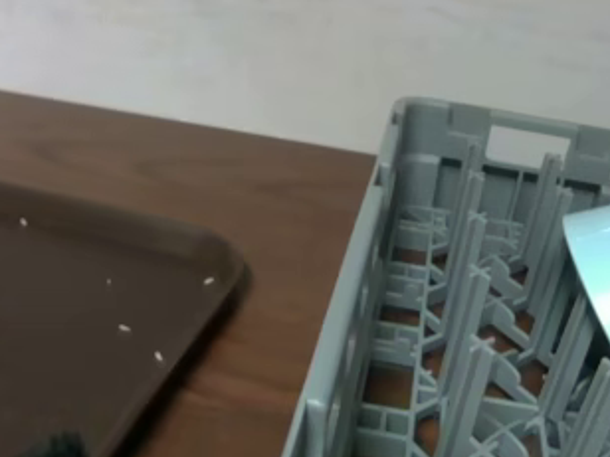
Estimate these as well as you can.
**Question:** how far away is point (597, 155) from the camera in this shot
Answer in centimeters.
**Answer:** I'd estimate 44.8 cm.

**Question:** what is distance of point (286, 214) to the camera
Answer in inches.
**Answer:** 19.8 in.

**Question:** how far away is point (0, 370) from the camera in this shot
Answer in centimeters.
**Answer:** It's roughly 33.8 cm from the lens.

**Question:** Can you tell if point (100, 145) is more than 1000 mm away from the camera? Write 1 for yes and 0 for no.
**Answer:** 0

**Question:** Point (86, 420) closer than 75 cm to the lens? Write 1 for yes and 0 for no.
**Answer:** 1

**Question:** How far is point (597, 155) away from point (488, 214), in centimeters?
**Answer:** The distance is about 9.2 cm.

